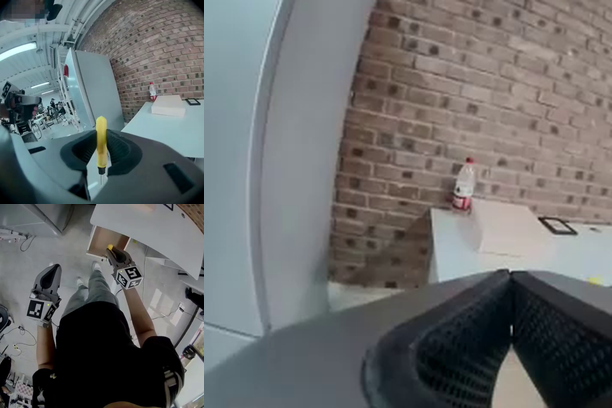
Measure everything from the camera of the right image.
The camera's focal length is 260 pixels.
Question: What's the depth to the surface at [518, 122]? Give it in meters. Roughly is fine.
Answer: 0.89 meters

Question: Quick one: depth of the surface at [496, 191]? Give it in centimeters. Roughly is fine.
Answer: 99 centimeters

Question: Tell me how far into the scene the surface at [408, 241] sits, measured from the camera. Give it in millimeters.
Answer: 1061 millimeters

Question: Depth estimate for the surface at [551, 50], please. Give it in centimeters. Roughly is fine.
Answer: 78 centimeters

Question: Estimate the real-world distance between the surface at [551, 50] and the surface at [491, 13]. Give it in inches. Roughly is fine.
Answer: 11 inches

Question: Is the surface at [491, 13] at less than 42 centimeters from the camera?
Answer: no

